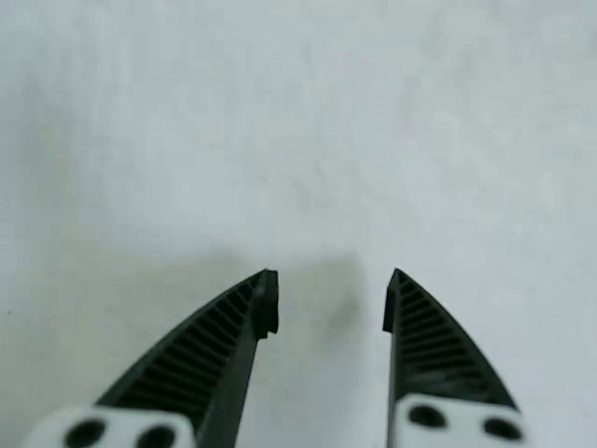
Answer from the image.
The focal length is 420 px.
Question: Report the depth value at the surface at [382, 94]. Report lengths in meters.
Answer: 0.145m

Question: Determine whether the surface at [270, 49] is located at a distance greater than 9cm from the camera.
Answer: yep

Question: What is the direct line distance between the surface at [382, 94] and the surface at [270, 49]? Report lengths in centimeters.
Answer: 4.3cm

